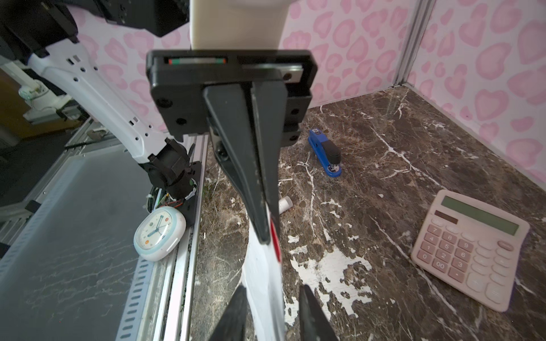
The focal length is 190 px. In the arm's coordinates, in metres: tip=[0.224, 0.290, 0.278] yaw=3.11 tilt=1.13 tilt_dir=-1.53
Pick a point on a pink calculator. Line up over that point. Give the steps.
Pink calculator: pixel (469, 248)
Spot straight below the gripper: (270, 281)
Gap right in the image ≈ 0.289 m
Gap up in the image ≈ 0.076 m
Image right, in the arm's axes = (cos(yaw), sin(yaw)) = (cos(3.11), sin(3.11)) = (-1.000, 0.032)
Image up, in the arm's axes = (-sin(yaw), cos(yaw)) = (-0.032, -1.000)
Move = gap right × image right + gap up × image up = 0.289 × (-1.000, 0.032) + 0.076 × (-0.032, -1.000) = (-0.291, -0.067) m
New position = tip + move = (0.224, 0.290) + (-0.291, -0.067) = (-0.067, 0.223) m
Length of the move = √((-0.291)² + (-0.067)²) = 0.299 m
Lined up already (within 0.02 m)? 0.299 ≥ 0.02, so no
